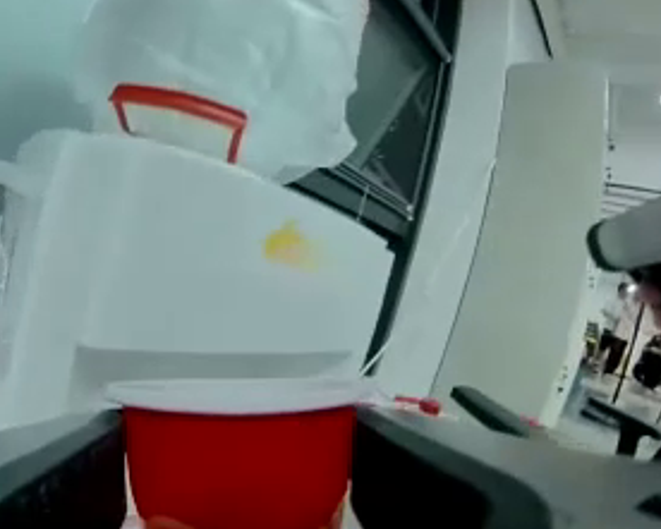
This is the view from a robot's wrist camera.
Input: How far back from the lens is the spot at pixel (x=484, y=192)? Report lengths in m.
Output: Depth: 1.455 m.
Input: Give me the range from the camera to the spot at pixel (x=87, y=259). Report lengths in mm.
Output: Roughly 133 mm.
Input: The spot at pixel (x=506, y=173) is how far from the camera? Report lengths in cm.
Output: I'd say 142.3 cm.
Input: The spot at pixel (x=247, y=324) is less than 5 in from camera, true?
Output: No
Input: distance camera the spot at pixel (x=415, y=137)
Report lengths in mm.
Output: It's about 1599 mm away.
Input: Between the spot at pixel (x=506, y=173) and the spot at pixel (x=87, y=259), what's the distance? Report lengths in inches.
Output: Straight line: 61.8 in.
